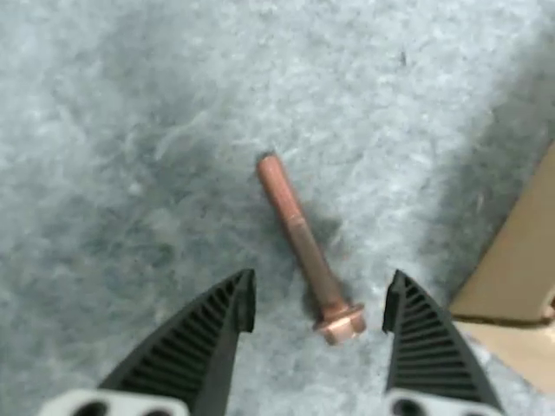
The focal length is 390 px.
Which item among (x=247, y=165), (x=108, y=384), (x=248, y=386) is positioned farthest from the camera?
(x=247, y=165)

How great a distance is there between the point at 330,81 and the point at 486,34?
0.08 meters

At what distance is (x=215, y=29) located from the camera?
0.17 m

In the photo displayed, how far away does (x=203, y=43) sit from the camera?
0.17 meters

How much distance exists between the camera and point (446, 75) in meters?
0.18

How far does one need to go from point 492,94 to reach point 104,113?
168 millimetres

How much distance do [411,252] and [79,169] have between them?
0.437 ft

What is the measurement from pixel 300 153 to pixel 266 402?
0.09 metres

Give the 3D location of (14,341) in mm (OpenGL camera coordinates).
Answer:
(-94, -46, -134)

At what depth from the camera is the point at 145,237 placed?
0.481 ft

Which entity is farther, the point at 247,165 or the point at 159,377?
the point at 247,165

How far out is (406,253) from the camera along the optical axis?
0.508 ft

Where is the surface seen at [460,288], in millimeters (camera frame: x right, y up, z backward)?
(67, -31, -153)

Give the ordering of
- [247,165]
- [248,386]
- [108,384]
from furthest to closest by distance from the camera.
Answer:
[247,165] > [248,386] > [108,384]

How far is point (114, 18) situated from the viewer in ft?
0.55

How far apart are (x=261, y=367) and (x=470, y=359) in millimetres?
76

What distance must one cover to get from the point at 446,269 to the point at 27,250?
0.517 feet

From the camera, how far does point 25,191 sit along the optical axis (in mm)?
147

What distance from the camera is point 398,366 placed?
0.287 feet

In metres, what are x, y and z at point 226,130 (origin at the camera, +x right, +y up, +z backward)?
(-0.025, 0.032, -0.160)

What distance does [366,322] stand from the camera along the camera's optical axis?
0.481 ft

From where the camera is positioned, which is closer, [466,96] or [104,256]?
[104,256]

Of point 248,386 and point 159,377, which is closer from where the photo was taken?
point 159,377
